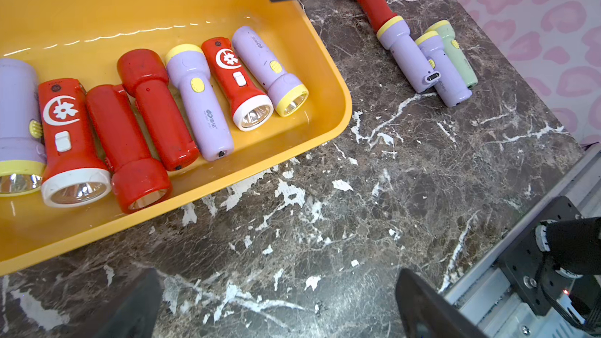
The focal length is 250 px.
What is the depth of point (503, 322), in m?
0.285
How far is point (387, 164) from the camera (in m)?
0.334
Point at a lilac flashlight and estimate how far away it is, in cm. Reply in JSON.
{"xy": [186, 61], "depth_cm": 26.6}
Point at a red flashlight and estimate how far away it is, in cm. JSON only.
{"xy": [142, 72], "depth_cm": 24.8}
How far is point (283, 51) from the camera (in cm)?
34.8
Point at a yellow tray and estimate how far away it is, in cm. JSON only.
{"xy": [62, 20], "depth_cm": 26.5}
